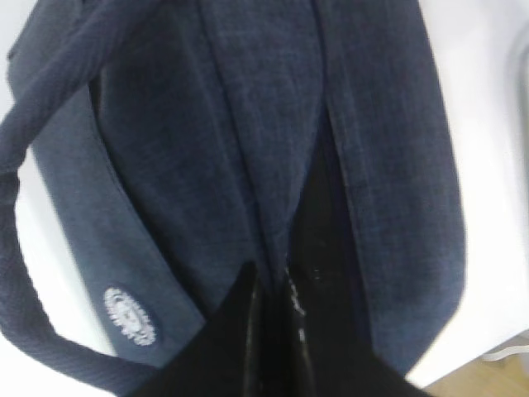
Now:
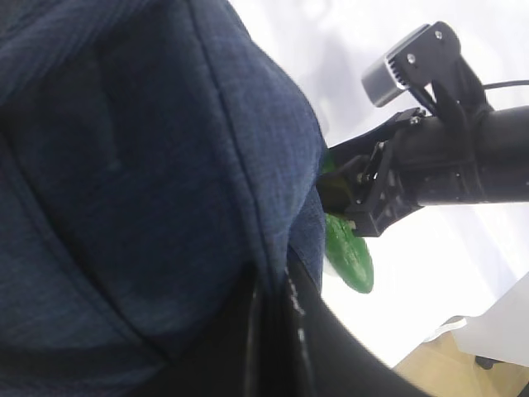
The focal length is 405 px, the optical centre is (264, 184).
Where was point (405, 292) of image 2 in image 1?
[469, 294]
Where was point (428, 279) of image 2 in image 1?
[496, 284]
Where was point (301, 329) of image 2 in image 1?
on the gripper
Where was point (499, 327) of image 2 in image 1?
out of view
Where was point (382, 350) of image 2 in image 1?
[437, 348]
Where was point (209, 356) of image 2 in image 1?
on the gripper
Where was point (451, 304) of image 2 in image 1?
[519, 314]
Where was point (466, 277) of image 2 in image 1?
out of view
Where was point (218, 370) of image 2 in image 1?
on the gripper
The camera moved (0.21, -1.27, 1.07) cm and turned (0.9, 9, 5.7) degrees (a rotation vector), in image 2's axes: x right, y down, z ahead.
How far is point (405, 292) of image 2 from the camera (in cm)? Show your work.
Same point in image 1: (469, 294)
Lens distortion: small
With the camera's turn undone = (469, 294) rotated by (-0.9, -9, -5.7) degrees = (404, 277)
Shift in y = 277 - 292 = -15 px
Pixels from centre = 277 - 184 = 93 px
Depth = (focal length * move down - pixels from centre * move ahead) / shift = (405 * (-1.27) - 93 * 1.07) / (-15) = (-514.35 - 99.51) / (-15) = -613.86 / (-15) = 40.9 cm
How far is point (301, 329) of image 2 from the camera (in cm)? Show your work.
Same point in image 1: it moves with the camera, so can't triangulate
Estimated depth: about 8.2 cm
